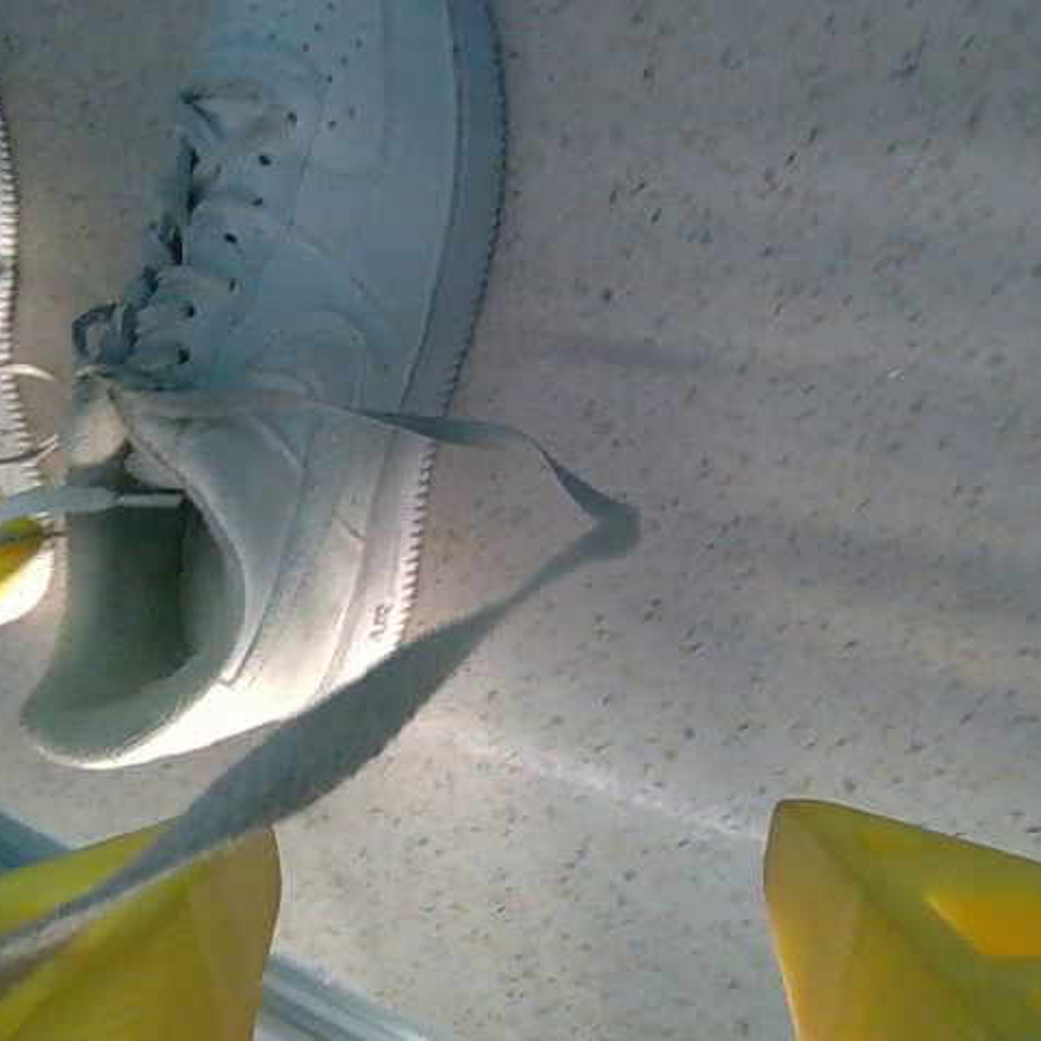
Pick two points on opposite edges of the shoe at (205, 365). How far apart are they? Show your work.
Real size ≈ 10.2 cm
Opposite edges: (77, 336), (415, 414)
Size in the image = √((415 − 77)² + (414 − 336)²) = 347 px
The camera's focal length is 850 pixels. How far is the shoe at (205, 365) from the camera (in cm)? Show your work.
Depth = focal length × real size / size in the image = 850 × 10.2 / 347 = 25.0 cm
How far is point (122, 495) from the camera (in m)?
0.24
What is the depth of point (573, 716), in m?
0.30
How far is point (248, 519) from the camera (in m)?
0.24
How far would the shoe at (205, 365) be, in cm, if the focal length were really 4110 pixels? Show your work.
Depth = focal length × real size / size in the image = 4110 × 10.2 / 347 = 120.8 cm
